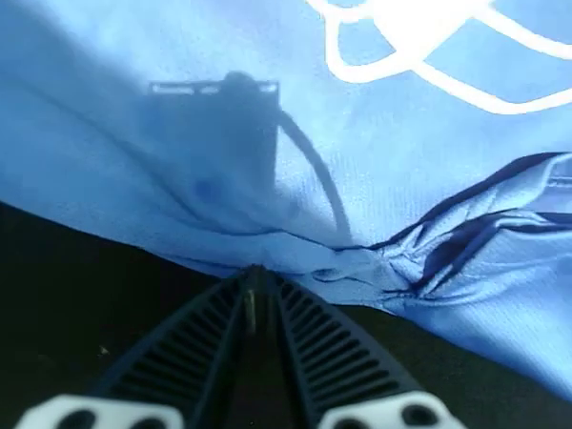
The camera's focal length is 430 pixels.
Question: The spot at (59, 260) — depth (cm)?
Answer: 17

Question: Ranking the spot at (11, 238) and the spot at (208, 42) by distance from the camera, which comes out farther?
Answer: spot at (11, 238)

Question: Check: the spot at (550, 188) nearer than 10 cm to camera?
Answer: No

